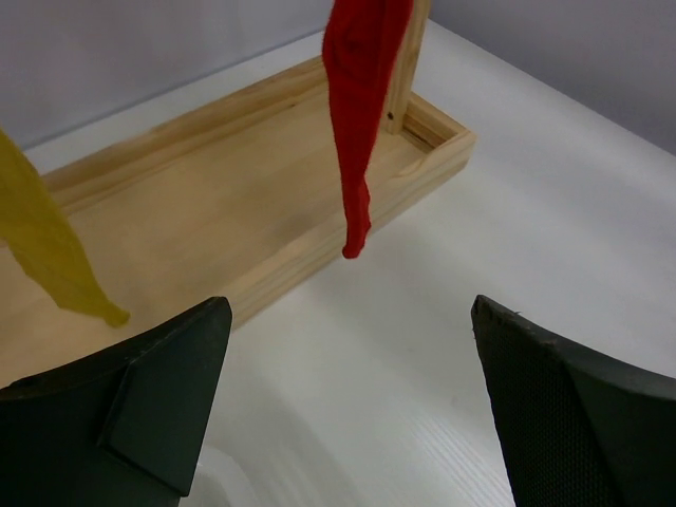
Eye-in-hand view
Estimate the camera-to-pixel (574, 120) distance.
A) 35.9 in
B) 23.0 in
B)
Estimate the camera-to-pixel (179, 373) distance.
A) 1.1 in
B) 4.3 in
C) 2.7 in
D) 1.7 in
B)
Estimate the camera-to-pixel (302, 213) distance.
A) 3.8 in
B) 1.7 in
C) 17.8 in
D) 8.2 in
C)
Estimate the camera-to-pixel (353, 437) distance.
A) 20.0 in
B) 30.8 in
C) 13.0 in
C)
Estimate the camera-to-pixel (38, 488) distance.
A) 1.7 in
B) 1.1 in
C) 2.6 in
C)
